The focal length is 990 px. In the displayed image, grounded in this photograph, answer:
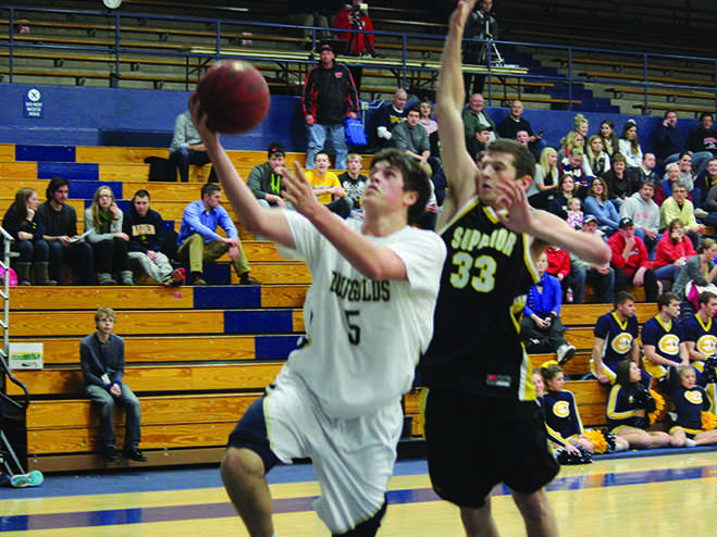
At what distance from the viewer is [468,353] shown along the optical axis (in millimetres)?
3713

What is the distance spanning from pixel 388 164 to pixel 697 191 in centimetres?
1121

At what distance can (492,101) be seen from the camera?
16581mm

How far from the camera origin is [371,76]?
16.8 m

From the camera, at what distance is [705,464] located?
8393 mm

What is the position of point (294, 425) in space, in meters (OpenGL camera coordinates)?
(-0.22, -0.54, -3.42)

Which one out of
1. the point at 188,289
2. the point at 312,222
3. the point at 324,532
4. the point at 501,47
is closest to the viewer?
the point at 312,222

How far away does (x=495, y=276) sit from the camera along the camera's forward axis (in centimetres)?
380

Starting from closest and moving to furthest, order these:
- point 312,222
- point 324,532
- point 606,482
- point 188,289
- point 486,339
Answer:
point 312,222 < point 486,339 < point 324,532 < point 606,482 < point 188,289

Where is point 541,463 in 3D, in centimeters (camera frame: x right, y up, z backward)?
(68, -73, -368)

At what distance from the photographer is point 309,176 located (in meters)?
11.5

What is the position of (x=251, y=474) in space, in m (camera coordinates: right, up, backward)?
(-0.35, -0.68, -3.29)

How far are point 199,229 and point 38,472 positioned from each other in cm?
316

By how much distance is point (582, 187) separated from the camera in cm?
1279

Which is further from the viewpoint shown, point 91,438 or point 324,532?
point 91,438

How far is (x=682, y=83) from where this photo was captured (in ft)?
62.2

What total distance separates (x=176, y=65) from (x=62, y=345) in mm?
6954

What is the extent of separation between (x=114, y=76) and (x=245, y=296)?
4.84 meters

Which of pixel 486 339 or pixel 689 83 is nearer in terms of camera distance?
pixel 486 339

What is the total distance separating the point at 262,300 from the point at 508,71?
6751mm

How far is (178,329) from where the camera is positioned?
952 centimetres

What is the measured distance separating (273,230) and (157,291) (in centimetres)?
652

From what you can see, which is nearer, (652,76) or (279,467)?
(279,467)
